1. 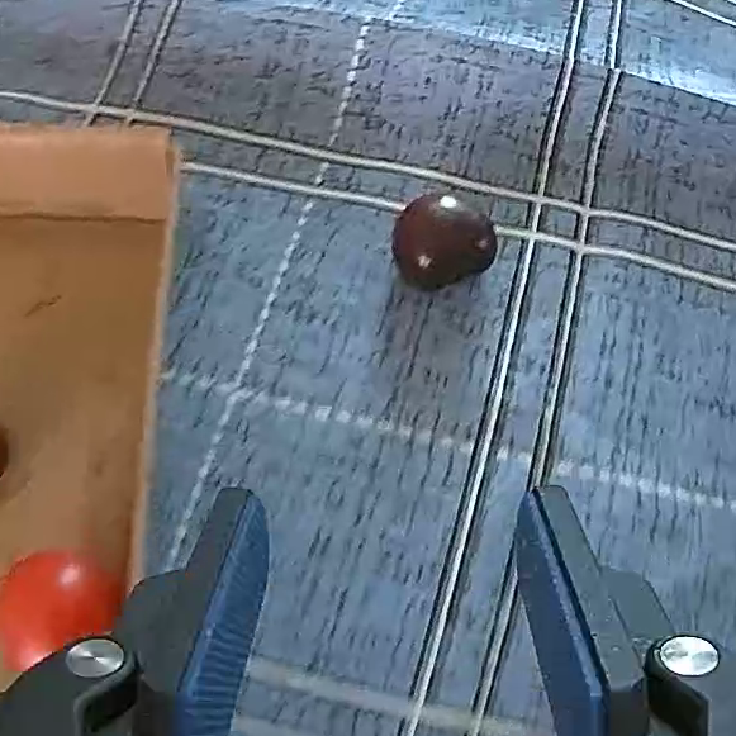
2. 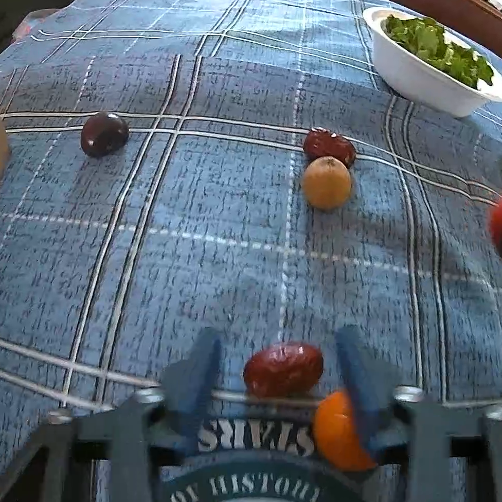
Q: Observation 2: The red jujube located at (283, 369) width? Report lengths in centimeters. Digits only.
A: 3.0
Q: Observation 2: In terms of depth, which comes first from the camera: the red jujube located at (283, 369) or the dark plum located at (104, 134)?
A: red jujube
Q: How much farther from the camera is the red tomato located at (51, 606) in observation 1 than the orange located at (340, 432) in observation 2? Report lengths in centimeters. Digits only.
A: 5.4
